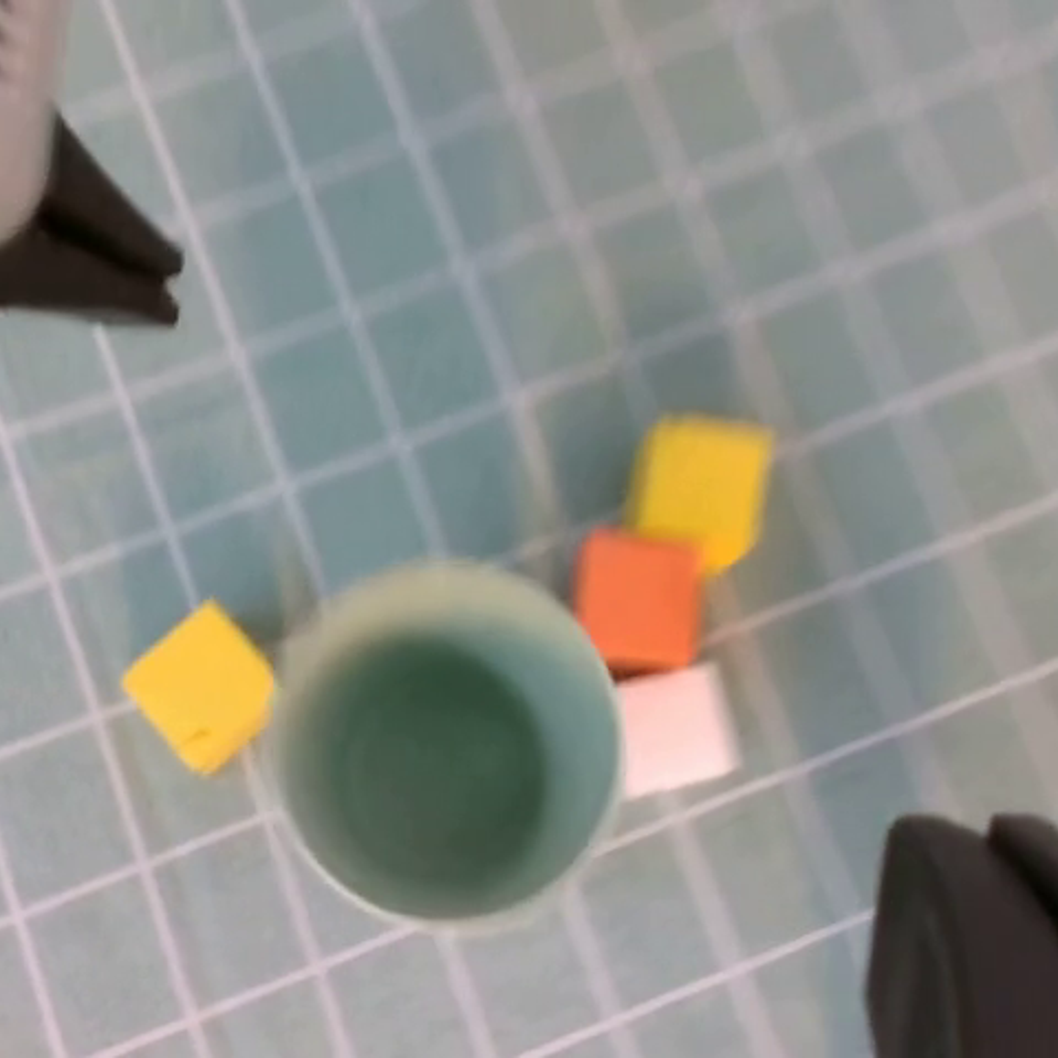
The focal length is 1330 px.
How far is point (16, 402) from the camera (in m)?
0.432
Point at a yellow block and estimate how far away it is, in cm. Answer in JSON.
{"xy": [702, 488], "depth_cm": 40.4}
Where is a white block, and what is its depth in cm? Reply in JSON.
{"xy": [675, 730], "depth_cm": 39.5}
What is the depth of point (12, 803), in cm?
40.8
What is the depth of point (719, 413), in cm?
44.5
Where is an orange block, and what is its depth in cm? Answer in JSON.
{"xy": [640, 600], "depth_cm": 39.2}
